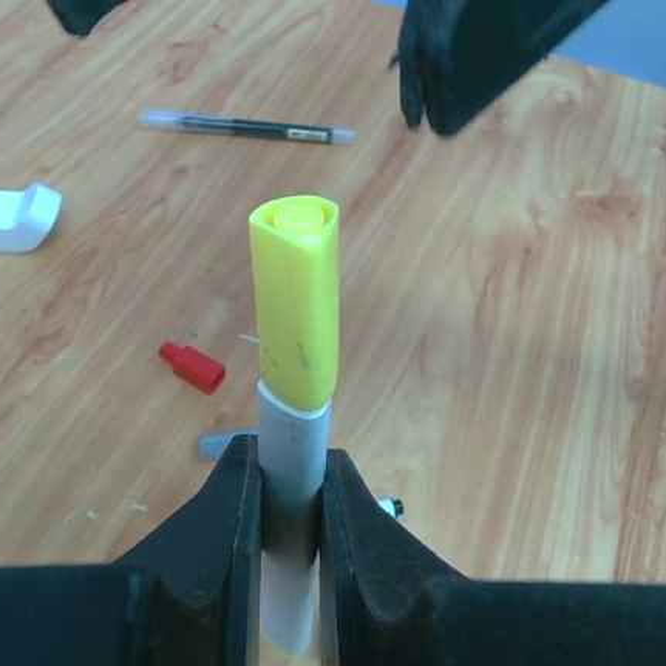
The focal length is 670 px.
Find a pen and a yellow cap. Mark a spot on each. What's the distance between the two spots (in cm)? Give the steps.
Pen: at (159, 119), depth ≈ 43.8 cm
Yellow cap: at (291, 223), depth ≈ 8.6 cm
Gap in the image plane ≈ 17.4 cm
Depth gap = 43.8 − 8.6 = 35.2 cm
Distance = √(gap in the image plane² + depth gap²) = √(17.4² + 35.2²) = 39.3 cm
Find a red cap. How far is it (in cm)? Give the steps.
Position in the image: (195, 366)
Opposite edges: (161, 346), (220, 383)
Size in pixels = √((220 − 161)² + (383 − 346)²) = 70 px
Physical size ≈ 3.6 cm
Distance from the camera = focal length × physical size / size in pixels = 670 × 3.6 / 70 = 34.5 cm
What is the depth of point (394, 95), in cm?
47.9
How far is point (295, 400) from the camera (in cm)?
10.2
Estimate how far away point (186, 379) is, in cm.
33.1
